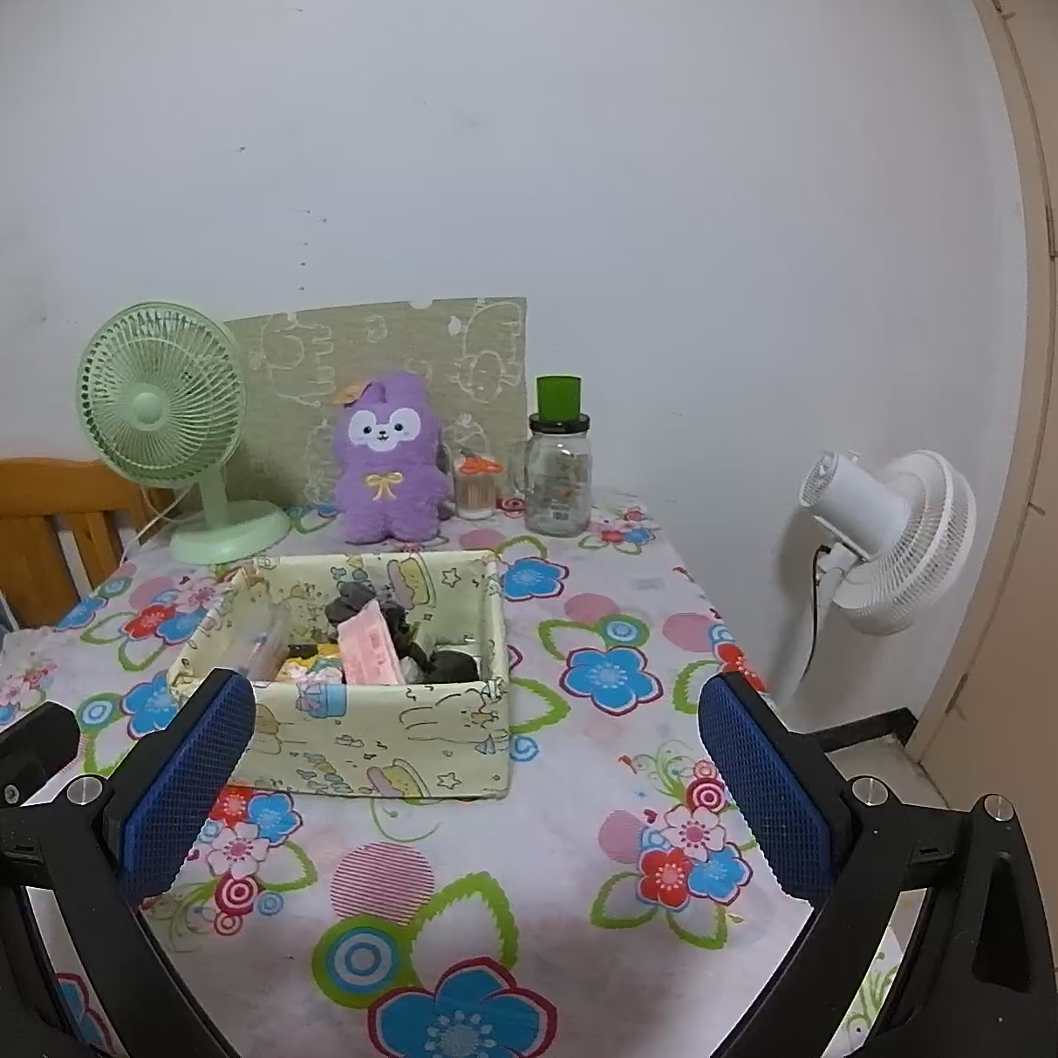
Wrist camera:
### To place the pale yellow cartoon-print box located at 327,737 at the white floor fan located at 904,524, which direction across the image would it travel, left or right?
right

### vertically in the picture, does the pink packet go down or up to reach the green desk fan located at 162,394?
up

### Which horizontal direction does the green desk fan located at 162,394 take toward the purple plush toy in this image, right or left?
right

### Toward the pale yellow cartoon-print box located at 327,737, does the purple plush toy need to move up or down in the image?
down

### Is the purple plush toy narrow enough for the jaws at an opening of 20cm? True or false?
True

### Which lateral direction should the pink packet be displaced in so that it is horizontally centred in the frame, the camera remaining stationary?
right

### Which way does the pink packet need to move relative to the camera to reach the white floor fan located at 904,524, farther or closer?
farther

